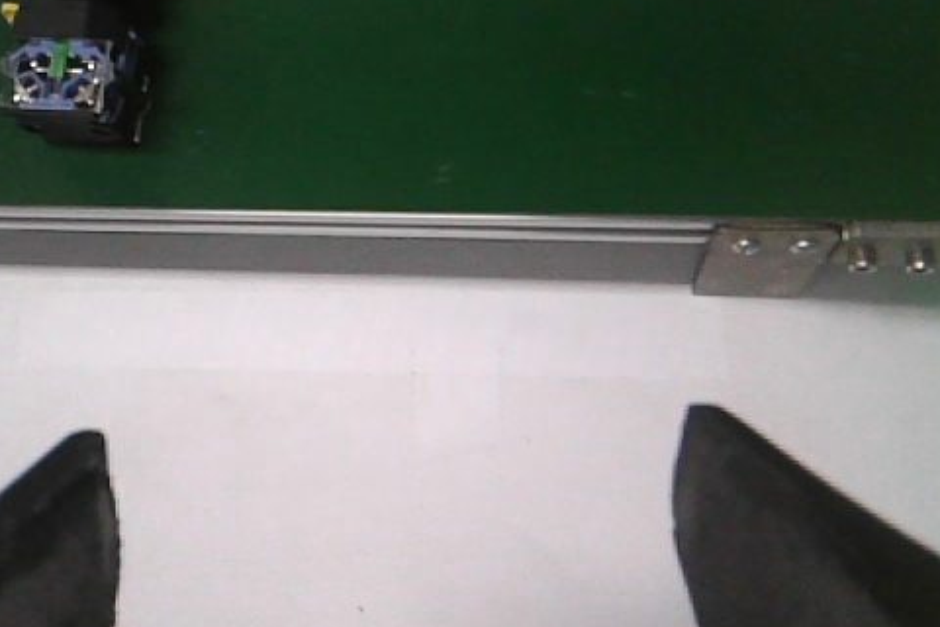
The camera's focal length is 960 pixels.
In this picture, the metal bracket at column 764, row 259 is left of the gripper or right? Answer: right
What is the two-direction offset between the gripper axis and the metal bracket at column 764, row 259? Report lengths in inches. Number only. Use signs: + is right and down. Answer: (4.3, 1.5)
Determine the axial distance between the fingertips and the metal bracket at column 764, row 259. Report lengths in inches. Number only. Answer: 6.4
